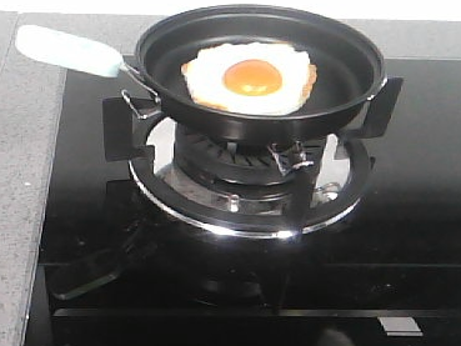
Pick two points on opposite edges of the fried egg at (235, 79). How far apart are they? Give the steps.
Actual size ≈ 9.0 cm
Endpoints: (185, 79), (315, 79)
Size in the image = 315 - 185 = 130 px
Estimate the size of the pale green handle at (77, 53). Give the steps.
Actual size ≈ 6.5 cm
Endpoints: (16, 37), (123, 66)
Size in the image = sqrt((123 - 16)^2 + (66 - 37)^2) = 111 px
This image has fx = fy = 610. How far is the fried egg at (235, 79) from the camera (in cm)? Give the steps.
Depth = focal length * actual size / size in the image = 610 * 9.0 / 130 = 42.2 cm
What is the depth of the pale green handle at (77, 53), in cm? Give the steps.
Depth = focal length * actual size / size in the image = 610 * 6.5 / 111 = 35.7 cm
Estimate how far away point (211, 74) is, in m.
0.421
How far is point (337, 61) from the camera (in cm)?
44.3
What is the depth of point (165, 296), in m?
0.374
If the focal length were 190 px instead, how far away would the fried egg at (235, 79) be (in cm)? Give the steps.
Depth = focal length * actual size / size in the image = 190 * 9.0 / 130 = 13.2 cm
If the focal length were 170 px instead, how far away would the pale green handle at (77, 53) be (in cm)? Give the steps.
Depth = focal length * actual size / size in the image = 170 * 6.5 / 111 = 10.0 cm
